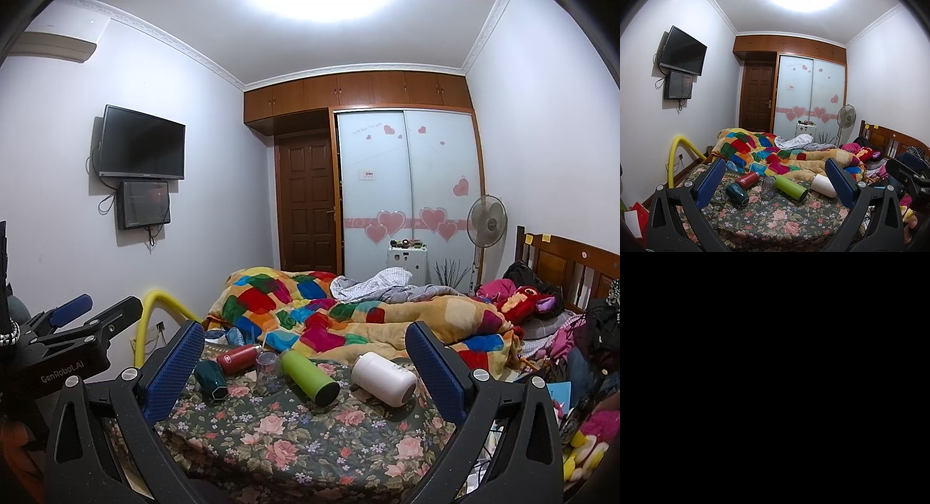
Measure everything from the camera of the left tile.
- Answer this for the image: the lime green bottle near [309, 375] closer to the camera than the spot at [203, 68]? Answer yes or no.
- yes
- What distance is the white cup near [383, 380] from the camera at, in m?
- 0.418m or so.
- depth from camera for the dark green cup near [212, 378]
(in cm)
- The depth is 47.4cm.
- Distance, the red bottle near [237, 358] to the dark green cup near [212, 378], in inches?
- They're about 4.2in apart.
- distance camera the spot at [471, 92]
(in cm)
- Estimated at 158.5cm.
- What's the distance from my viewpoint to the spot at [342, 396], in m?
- Around 0.466m.
